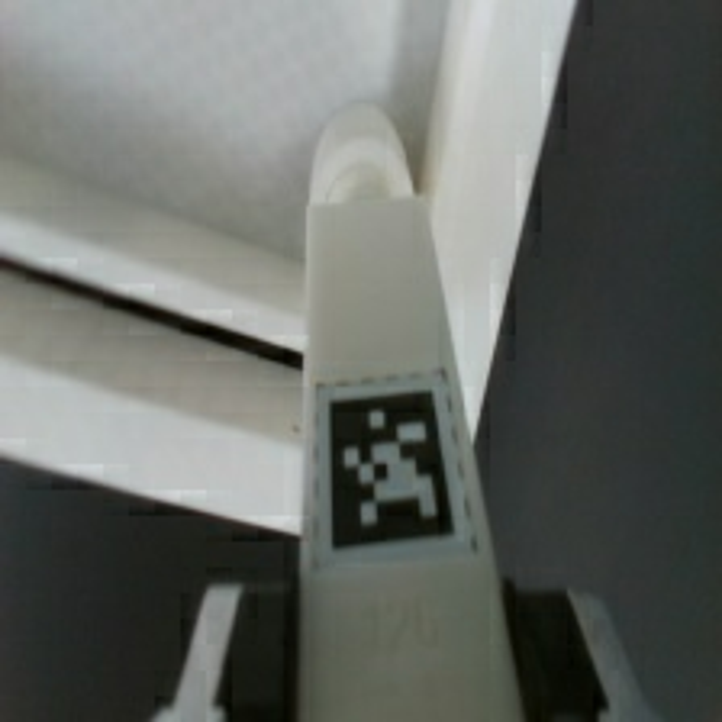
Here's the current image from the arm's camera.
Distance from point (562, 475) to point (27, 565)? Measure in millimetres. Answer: 222 mm.
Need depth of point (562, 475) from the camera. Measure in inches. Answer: 8.3 in.
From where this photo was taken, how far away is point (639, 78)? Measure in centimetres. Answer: 17.3 cm.
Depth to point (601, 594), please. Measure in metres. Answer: 0.229 m.
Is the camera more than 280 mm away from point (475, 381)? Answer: No.
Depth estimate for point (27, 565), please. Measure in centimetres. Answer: 21.1 cm.
